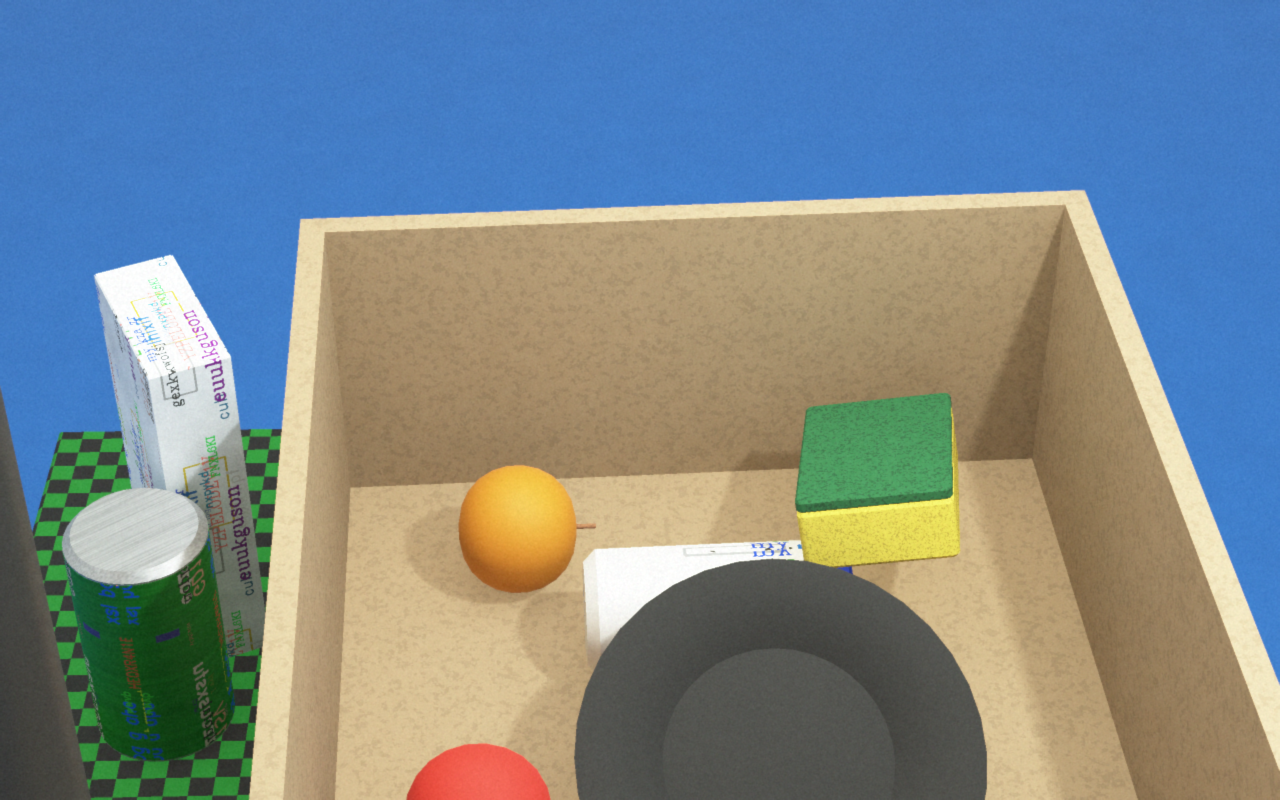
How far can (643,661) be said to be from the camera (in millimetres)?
1072

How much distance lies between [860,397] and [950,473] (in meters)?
0.156

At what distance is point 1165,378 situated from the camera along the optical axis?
237.9 centimetres

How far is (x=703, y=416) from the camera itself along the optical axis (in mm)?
1262

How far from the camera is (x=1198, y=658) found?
987mm

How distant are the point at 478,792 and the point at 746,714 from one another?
0.450 feet

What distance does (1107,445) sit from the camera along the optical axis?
1127 mm

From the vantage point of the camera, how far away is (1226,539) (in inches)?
86.02

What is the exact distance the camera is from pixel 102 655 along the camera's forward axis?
42.46 inches

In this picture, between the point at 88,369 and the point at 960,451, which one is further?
the point at 88,369

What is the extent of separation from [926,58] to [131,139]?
966 millimetres

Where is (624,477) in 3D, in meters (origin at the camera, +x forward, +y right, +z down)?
(1.283, -0.008, 0.042)

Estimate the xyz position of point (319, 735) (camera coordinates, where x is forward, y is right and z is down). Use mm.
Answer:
(1033, -141, 148)

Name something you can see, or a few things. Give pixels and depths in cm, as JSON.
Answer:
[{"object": "can", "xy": [150, 623], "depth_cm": 106.2}, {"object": "box", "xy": [184, 423], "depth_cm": 108.1}]

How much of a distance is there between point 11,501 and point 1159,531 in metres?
0.530

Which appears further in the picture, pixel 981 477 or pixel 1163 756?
pixel 981 477

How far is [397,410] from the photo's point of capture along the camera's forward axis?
1.246 metres

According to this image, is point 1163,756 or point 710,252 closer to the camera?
point 1163,756
